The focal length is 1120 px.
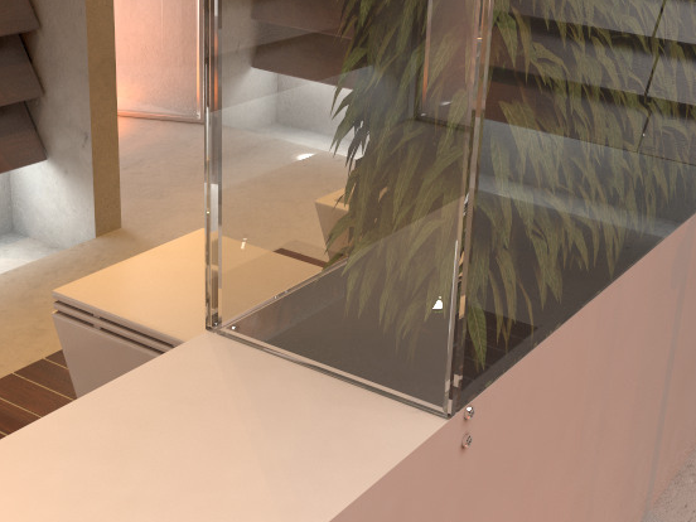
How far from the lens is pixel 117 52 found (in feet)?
14.1

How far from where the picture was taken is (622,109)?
1.44 metres

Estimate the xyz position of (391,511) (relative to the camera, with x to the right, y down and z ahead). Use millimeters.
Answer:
(46, 259, 1174)

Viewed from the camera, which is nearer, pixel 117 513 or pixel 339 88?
pixel 117 513

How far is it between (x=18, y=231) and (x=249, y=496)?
2.54 metres

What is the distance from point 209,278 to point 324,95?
307mm

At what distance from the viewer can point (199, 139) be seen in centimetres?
416

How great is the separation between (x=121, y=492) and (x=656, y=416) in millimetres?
1177

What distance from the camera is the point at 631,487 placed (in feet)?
6.44

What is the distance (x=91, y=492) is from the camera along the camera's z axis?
1.10 metres

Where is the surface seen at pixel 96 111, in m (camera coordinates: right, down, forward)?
(-0.69, -0.41, 3.13)

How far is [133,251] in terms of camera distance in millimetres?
3174

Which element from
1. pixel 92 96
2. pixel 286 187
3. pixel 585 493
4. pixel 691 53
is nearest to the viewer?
pixel 286 187

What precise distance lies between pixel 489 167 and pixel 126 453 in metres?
0.47

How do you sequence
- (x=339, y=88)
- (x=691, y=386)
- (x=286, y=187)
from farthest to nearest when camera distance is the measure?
(x=691, y=386) > (x=286, y=187) > (x=339, y=88)

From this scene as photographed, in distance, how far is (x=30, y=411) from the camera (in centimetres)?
239

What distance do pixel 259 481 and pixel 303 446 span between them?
0.07 meters

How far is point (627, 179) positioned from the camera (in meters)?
1.53

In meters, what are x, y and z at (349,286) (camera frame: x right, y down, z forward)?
(0.00, 0.03, 1.26)

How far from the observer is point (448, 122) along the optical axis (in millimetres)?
1114

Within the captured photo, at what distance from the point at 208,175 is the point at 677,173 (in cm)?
79

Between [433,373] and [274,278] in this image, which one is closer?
[433,373]

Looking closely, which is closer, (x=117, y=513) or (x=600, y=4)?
(x=117, y=513)
